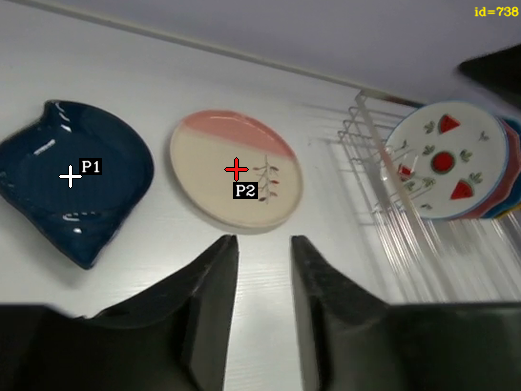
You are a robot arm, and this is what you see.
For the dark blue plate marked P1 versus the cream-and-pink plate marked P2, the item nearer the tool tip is the dark blue plate.
